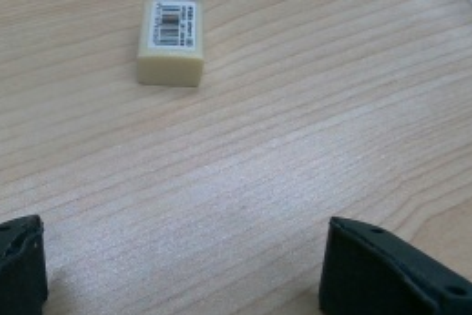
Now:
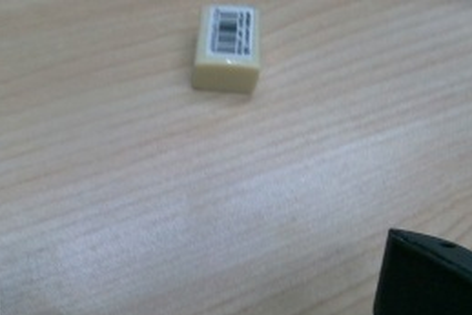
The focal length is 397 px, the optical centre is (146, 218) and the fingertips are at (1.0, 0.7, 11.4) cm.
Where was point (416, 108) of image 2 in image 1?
[359, 95]
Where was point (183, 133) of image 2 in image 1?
[129, 127]
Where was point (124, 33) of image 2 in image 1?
[68, 32]
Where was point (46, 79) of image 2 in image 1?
out of view
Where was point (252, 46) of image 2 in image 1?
[195, 38]
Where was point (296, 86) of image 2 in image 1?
[241, 78]
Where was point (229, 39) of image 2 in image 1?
[172, 32]
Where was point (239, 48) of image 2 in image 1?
[182, 40]
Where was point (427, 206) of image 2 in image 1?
[375, 189]
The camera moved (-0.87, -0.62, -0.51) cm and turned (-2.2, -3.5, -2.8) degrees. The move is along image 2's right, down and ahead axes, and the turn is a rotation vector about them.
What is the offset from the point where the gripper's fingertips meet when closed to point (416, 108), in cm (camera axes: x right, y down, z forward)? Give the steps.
Same point in image 1: (359, 95)
Lens distortion: small
Without the rotation = (359, 95) rotated by (2.2, 3.5, 2.8) degrees = (401, 85)
Disparity in y = 85 - 108 = -23 px
Pixels from centre = 85 - 218 = -133 px
Depth = (focal length * move down - pixels from centre * move ahead) / disparity = (397 * (-0.62) - (-133) * (-0.51)) / (-23) = (-246.14 - 67.83) / (-23) = -313.97 / (-23) = 13.7 cm
Right of the camera = (x - centre x) * depth / focal length = (416 - 146) * 13.7 / 397 = 9.3 cm
Down from the camera = (y - centre y) * depth / focal length = (108 - 218) * 13.7 / 397 = -3.8 cm
From the fingertips = (right, down, depth) - fingertips = (9.3, -3.8, 13.7) - (1.0, 0.7, 11.4) = (8.3, -4.5, 2.3) cm
Between the fingers? no
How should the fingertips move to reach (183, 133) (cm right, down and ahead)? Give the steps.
Same point in image 1: (129, 127)
Lens distortion: small
Without the rotation = (129, 127) rotated by (2.2, 3.5, 2.8) degrees = (158, 111)
Disparity in x = 158 - 183 = -25 px
Pixels from centre = 158 - 146 = 12 px
Depth = (focal length * move right - pixels from centre * move ahead) / disparity = (397 * (-0.87) - 12 * (-0.51)) / (-25) = (-345.39 - (-6.12)) / (-25) = -339.27 / (-25) = 13.6 cm
Right of the camera = (x - centre x) * depth / focal length = (183 - 146) * 13.6 / 397 = 1.3 cm
Down from the camera = (y - centre y) * depth / focal length = (133 - 218) * 13.6 / 397 = -2.9 cm
From the fingertips = (right, down, depth) - fingertips = (1.3, -2.9, 13.6) - (1.0, 0.7, 11.4) = (0.3, -3.6, 2.2) cm
Between the fingers? no
